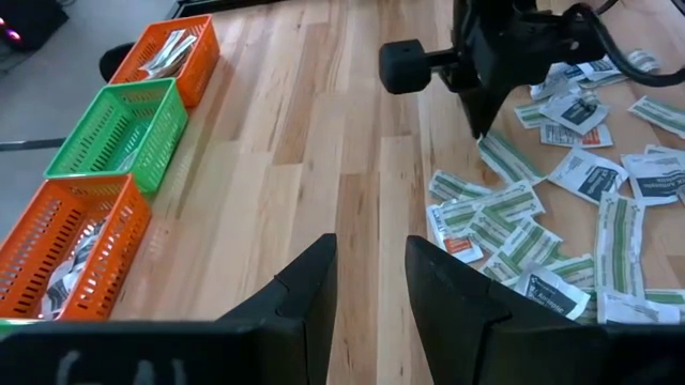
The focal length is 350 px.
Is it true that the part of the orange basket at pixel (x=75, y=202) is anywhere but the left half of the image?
no
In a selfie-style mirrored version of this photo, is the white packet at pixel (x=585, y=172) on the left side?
yes
